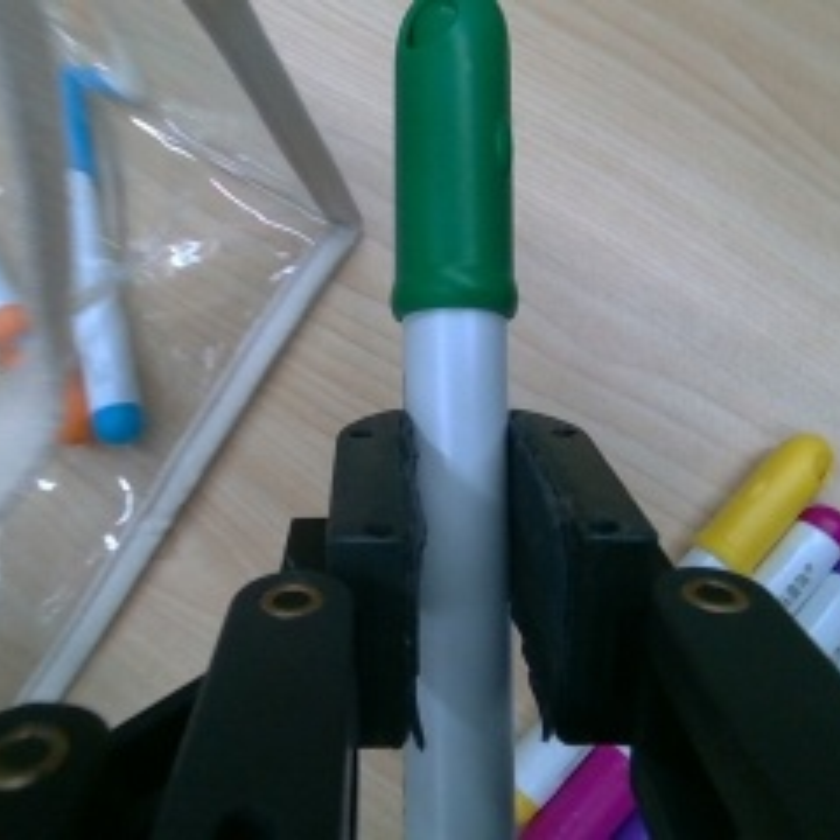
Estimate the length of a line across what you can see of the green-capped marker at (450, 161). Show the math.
Real size ≈ 1.7 cm
Endpoints: (397, 161), (509, 161)
Size in pixels = 509 − 397 = 112 px
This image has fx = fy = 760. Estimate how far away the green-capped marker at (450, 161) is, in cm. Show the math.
Distance = focal length × real size / size in pixels = 760 × 1.7 / 112 = 11.5 cm
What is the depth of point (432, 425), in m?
0.106
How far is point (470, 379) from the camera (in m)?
0.106
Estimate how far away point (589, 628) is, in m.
0.075
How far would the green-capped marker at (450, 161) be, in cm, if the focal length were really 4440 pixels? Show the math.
Distance = focal length × real size / size in pixels = 4440 × 1.7 / 112 = 67.4 cm
